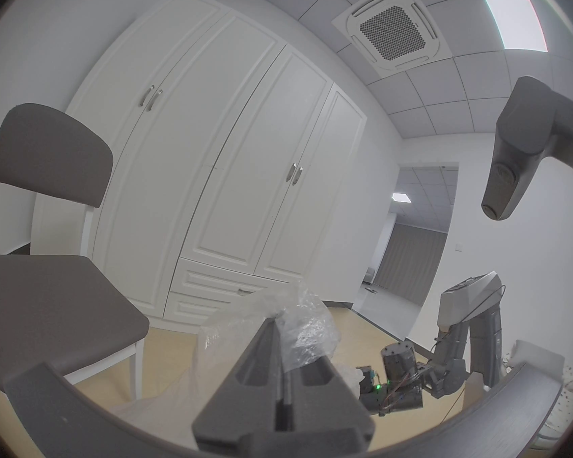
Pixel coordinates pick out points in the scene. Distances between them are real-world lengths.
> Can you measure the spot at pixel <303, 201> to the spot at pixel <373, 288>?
About 17.8 ft
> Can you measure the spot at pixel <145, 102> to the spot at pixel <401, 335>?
About 10.6 ft
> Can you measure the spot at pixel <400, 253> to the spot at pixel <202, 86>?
About 22.3 ft
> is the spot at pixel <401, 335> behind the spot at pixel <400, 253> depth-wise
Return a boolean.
False
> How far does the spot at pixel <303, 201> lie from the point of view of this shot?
About 3.3 ft
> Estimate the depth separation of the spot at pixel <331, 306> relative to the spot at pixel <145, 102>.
About 5.7 ft
